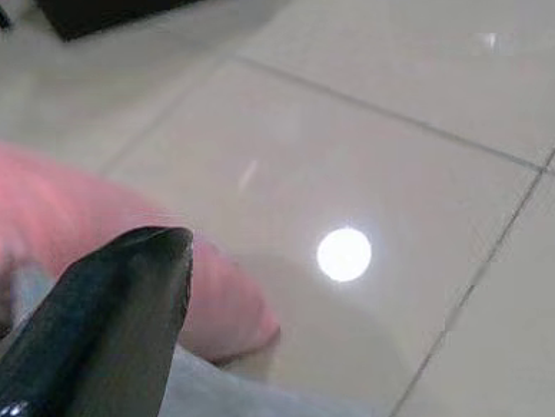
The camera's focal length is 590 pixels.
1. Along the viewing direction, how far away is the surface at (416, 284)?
62.3 cm.
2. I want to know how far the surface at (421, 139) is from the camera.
73.1 cm.
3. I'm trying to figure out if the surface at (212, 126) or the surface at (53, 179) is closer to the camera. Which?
The surface at (53, 179).
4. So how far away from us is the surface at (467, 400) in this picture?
54.5 cm.
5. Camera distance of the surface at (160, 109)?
86.9 cm.
